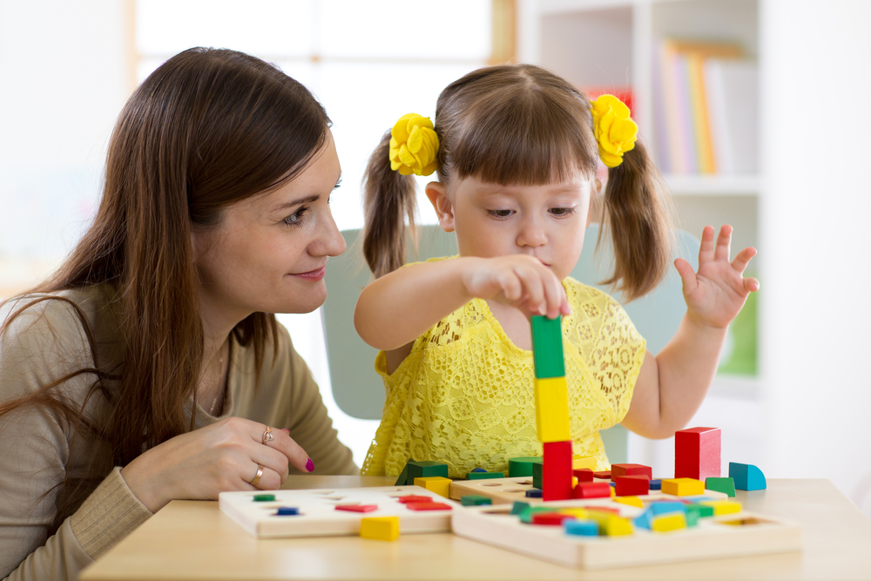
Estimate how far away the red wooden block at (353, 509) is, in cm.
165.3
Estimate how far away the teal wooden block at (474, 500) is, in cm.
168.1
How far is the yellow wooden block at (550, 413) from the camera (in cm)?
166.7
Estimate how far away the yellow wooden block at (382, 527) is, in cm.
160.7
